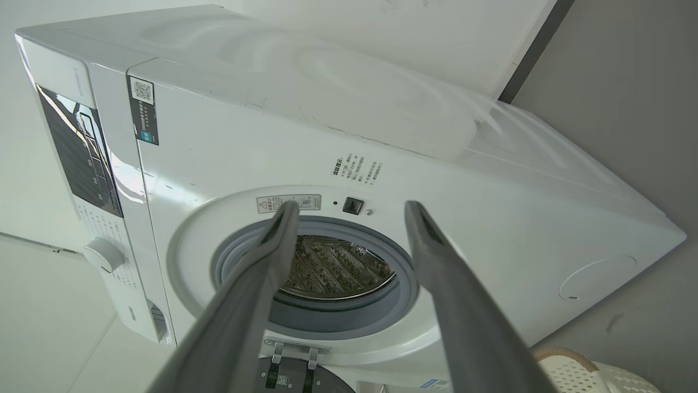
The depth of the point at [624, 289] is 41 centimetres.
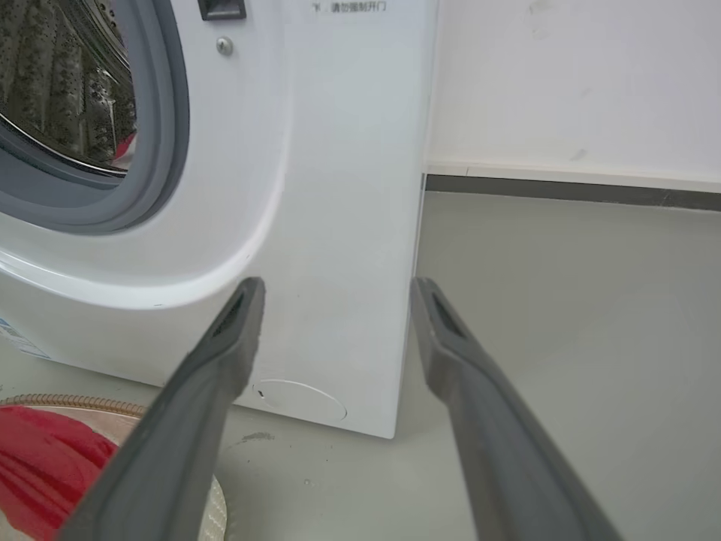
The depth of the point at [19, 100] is 45 centimetres.
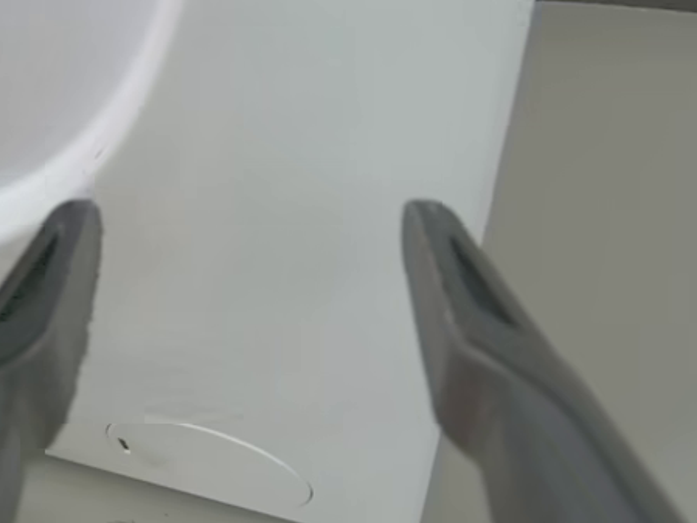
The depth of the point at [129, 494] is 49 centimetres.
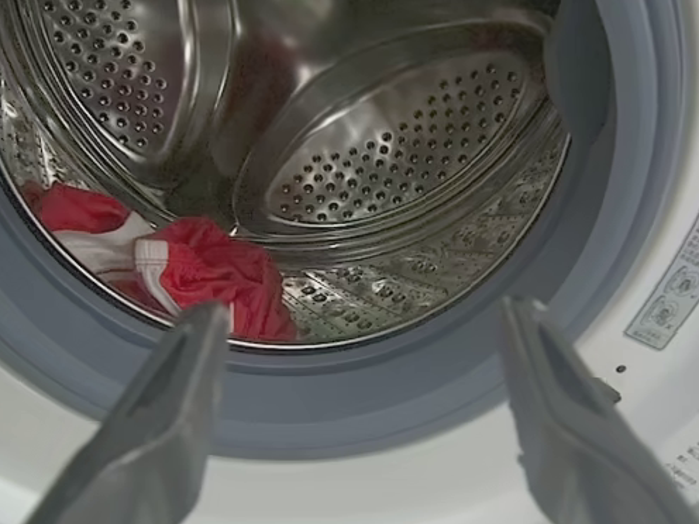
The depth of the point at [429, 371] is 38 centimetres.
